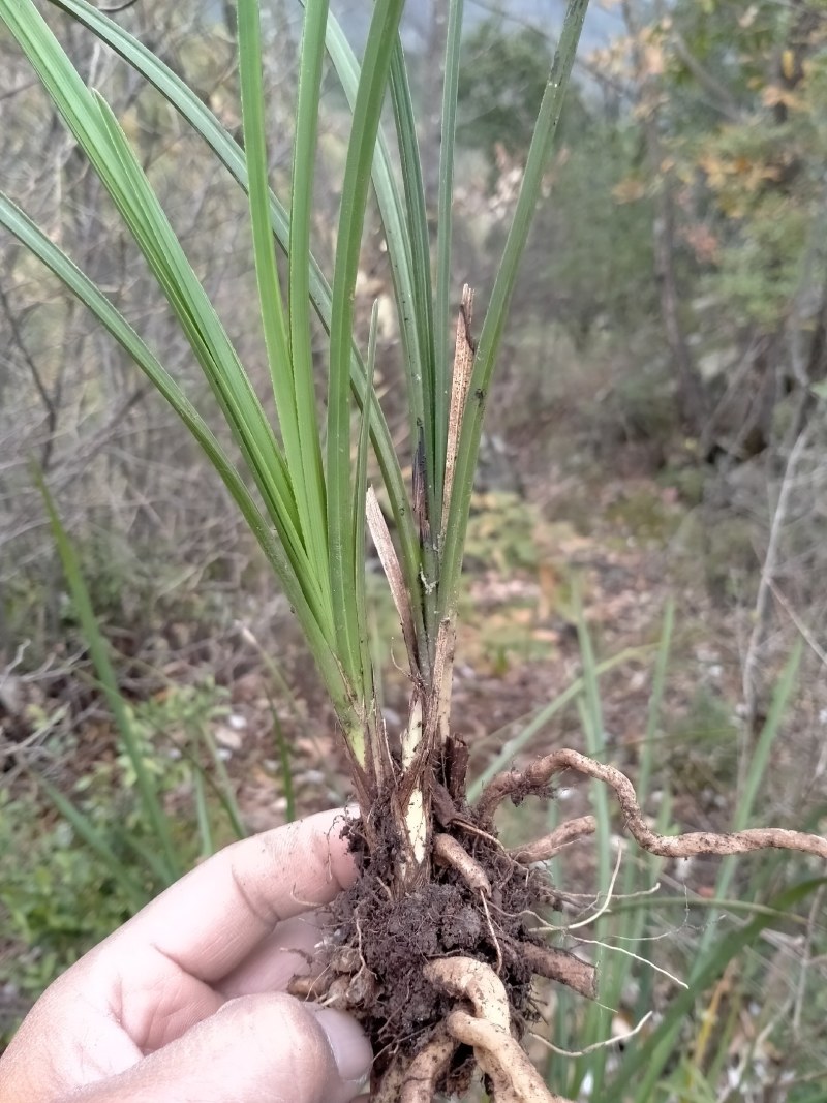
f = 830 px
Depth estimate for the green grass blade at (401, 301), please. Tell me briefly. -> 134 millimeters or so.
Tell me how far into the scene pixel (427, 864) sits, measured from the camera. Answer in a sentence. -> I'd estimate 147 millimeters.
From the camera, how far is the clump of soil? Answer in a sentence. -> I'd say 140 millimeters.
In this image, which is closer: pixel (348, 676) or pixel (302, 869)? Answer in a sentence. -> The nearer one is pixel (348, 676).
i need the depth for pixel (287, 369)
Tell me briefly. -> About 122 millimeters from the camera.
What distance is there between the clump of soil at (426, 936) and the green grass blade at (401, 301)? Tell me briefly. -> Close to 106 millimeters.
